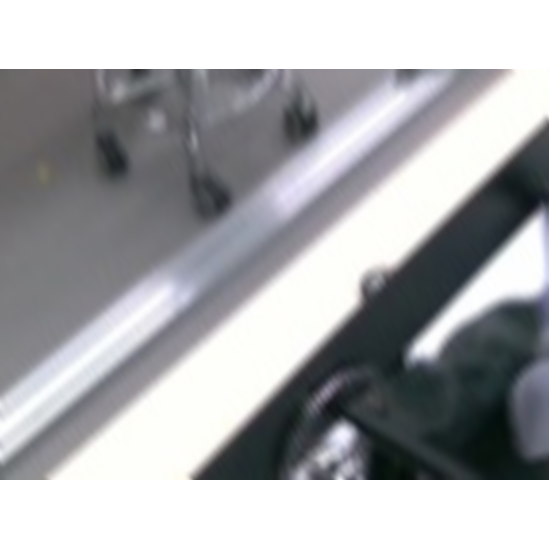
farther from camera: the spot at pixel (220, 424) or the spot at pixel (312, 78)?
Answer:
That would be the spot at pixel (312, 78).
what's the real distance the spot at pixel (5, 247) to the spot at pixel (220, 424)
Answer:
Approximately 106 centimetres.
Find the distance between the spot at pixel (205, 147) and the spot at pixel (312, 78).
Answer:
Estimated: 25 centimetres.
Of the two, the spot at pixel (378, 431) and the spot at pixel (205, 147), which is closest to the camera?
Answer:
Looks like the spot at pixel (378, 431).
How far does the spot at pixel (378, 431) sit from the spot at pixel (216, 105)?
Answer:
Around 131 centimetres, point to point.
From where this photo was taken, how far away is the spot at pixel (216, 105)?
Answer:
The camera is 143 centimetres from the spot at pixel (216, 105).
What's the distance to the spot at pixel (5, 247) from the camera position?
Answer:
Roughly 136 centimetres from the viewpoint.
